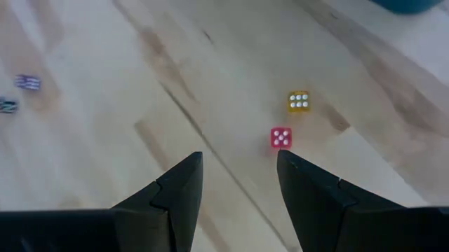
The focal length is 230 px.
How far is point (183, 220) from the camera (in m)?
0.07
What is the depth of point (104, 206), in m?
0.20
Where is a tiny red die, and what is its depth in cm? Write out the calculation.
Position in the image: (281, 137)
Endpoints: (271, 138), (291, 138)
Apparent size = 291 - 271 = 20 px
Physical size ≈ 1.4 cm
Distance = focal length · physical size / apparent size = 230 · 1.4 / 20 = 16.1 cm
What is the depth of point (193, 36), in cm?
19.1
